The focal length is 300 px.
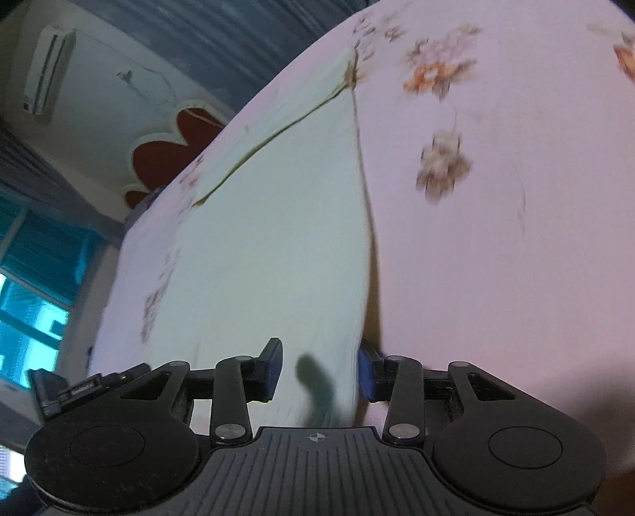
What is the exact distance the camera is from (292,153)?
388 mm

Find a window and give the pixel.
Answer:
(32, 310)

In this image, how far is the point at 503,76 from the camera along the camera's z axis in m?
0.184

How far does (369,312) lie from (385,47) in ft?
1.453

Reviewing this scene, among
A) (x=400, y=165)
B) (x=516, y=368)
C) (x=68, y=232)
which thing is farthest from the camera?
(x=68, y=232)

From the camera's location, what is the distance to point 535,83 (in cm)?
15.6

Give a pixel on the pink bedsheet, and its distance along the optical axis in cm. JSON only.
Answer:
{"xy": [516, 258], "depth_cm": 13.6}

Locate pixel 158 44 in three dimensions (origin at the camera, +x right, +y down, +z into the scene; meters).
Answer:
(-1.019, -1.470, 1.255)

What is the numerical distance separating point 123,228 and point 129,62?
154.0 cm

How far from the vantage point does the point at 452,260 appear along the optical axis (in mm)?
165

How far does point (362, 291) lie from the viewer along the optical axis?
197mm

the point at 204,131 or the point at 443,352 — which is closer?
the point at 443,352

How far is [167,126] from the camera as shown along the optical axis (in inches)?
72.15

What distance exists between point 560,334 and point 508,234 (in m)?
0.066

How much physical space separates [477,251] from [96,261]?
9.294 ft

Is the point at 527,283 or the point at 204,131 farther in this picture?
the point at 204,131

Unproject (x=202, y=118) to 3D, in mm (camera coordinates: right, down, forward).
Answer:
(-824, -1114, 1796)

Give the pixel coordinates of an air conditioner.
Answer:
(48, 68)

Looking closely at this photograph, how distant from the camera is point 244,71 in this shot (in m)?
1.501

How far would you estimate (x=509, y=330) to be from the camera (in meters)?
0.125
